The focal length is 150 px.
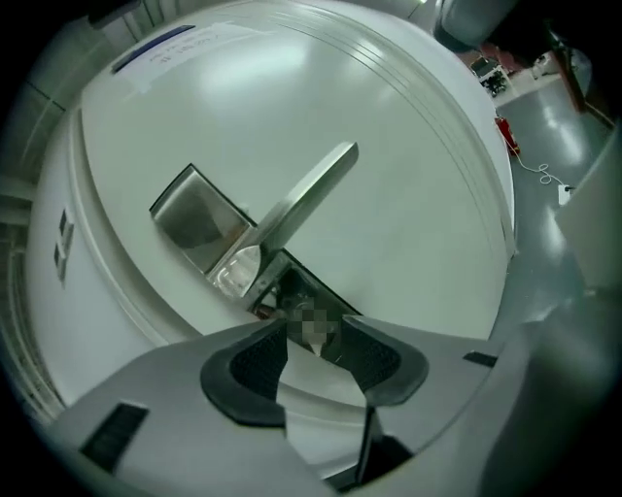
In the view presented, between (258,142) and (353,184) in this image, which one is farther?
(353,184)

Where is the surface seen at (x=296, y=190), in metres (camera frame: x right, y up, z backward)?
(-0.009, 0.034, -0.086)

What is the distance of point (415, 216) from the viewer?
203 millimetres

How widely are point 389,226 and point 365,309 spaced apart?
11.4 cm

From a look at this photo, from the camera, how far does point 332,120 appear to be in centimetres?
16.8

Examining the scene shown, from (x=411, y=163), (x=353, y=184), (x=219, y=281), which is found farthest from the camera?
(x=411, y=163)

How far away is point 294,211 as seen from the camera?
0.279 feet

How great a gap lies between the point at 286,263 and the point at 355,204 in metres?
0.11

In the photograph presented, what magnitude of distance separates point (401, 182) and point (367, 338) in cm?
22.7

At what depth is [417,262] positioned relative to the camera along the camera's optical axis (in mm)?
201

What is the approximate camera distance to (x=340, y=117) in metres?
0.17

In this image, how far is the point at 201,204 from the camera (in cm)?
11.8

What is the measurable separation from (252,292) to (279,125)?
0.19 meters

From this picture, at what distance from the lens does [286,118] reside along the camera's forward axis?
0.493 ft

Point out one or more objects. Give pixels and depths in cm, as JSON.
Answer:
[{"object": "key", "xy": [312, 328], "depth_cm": 14.0}, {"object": "lever", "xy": [309, 193], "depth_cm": 8.7}]

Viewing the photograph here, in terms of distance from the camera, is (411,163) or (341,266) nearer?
(341,266)

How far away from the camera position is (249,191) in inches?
5.47

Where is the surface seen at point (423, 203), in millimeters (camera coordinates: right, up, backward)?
(190, 73, -211)
